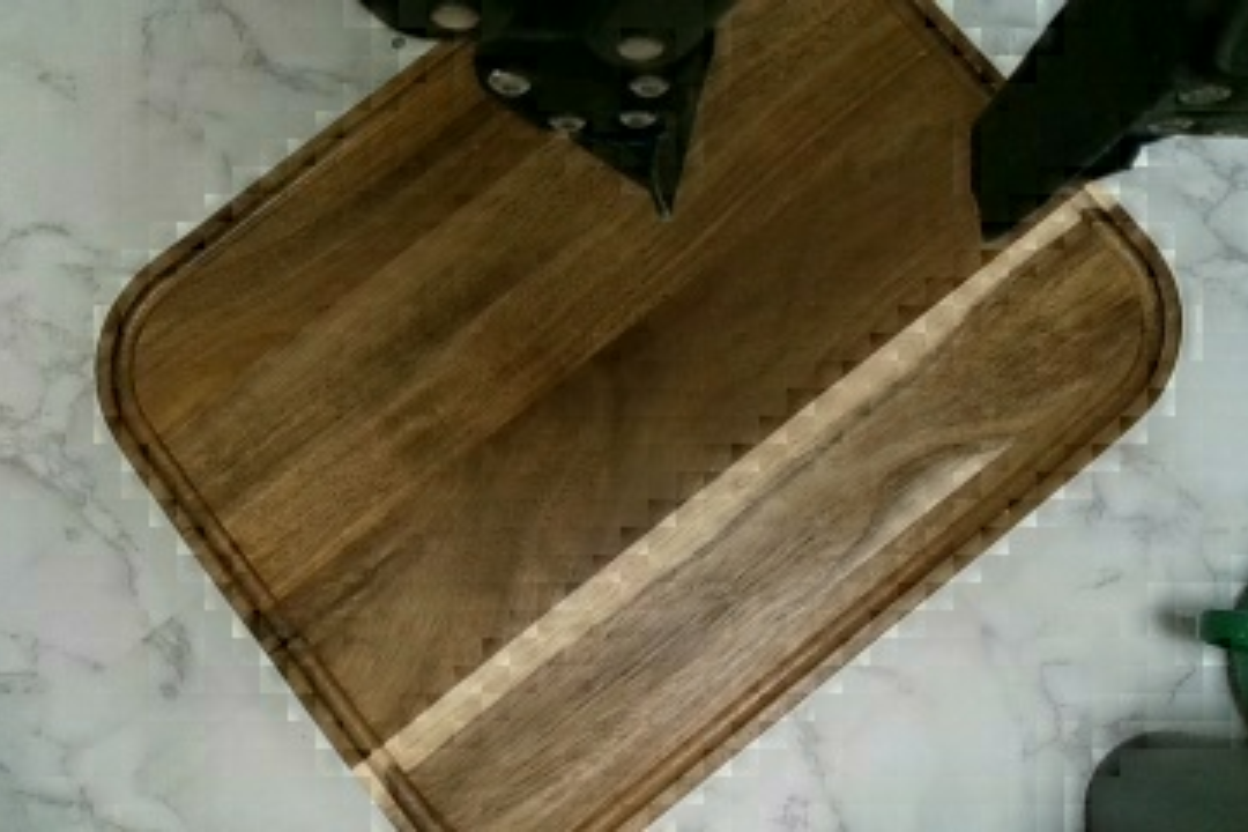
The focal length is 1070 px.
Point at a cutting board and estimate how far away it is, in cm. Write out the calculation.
Pixel: (573, 455)
Edge pixels: (269, 646), (992, 75)
Size in pixels = sqrt((992 - 269)^2 + (646 - 75)^2) = 921 px
Physical size ≈ 39.6 cm
Distance = focal length * physical size / size in pixels = 1070 * 39.6 / 921 = 46.0 cm
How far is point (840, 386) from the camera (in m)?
0.45
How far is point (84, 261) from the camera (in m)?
0.48
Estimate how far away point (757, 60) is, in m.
0.47
